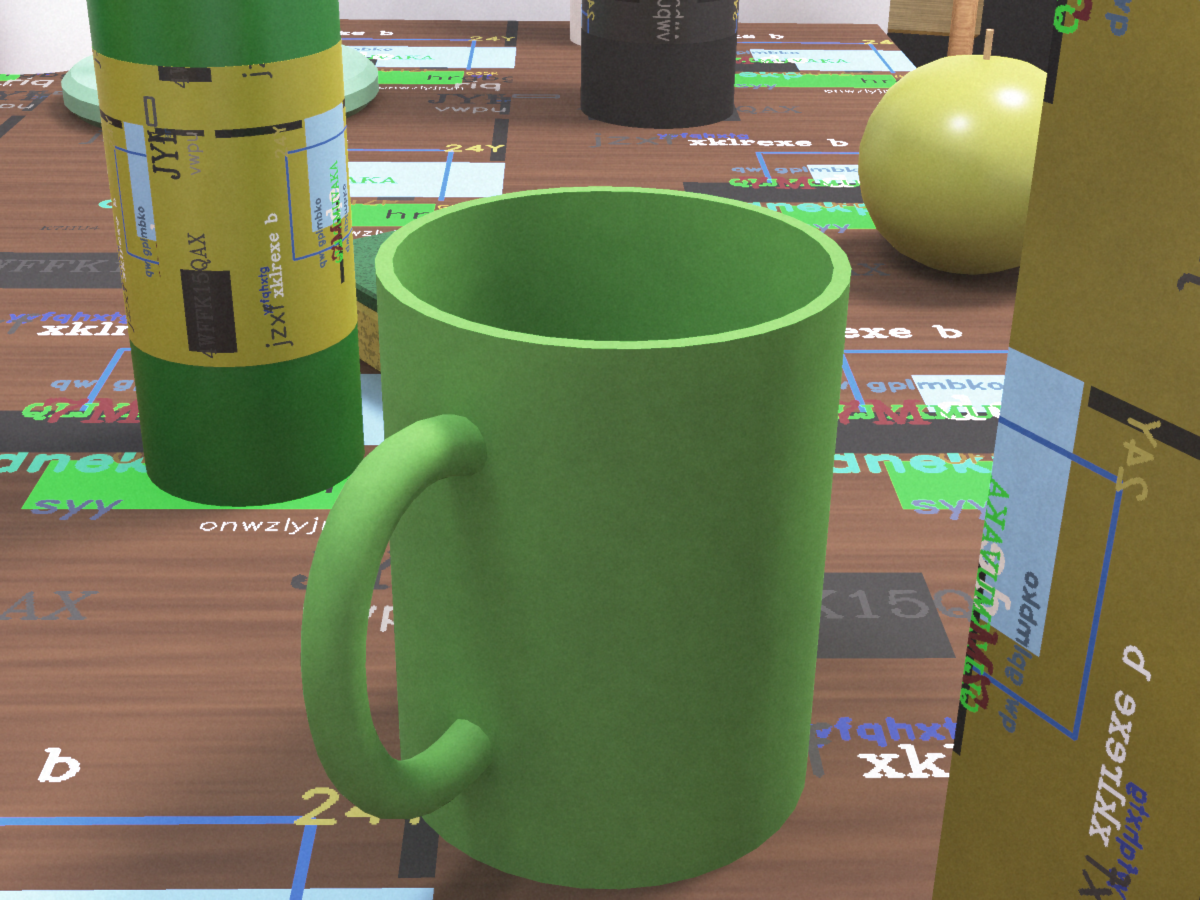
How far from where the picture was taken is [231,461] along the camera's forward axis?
411 mm

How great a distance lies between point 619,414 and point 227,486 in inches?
7.70

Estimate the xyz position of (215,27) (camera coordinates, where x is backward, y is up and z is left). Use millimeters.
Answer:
(-363, 96, 88)

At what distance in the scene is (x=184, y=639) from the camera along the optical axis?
14.21 inches

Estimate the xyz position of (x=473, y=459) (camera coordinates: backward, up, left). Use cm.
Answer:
(-25.4, -0.2, 2.0)

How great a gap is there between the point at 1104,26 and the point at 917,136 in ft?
1.182

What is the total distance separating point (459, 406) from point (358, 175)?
1.474 feet

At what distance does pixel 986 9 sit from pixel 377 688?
4.208 m

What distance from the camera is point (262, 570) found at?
38.9 centimetres

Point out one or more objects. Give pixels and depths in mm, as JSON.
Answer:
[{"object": "mug", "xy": [589, 531], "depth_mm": 257}]

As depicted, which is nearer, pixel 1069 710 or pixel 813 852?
pixel 1069 710

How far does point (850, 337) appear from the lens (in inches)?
20.77

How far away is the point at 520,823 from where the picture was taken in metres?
0.287

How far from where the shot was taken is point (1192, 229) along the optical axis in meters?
0.188

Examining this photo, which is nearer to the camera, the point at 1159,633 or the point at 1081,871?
the point at 1159,633

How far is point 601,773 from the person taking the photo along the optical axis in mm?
278

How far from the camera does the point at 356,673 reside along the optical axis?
24.4 centimetres

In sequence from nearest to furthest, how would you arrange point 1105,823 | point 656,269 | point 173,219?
point 1105,823 → point 656,269 → point 173,219
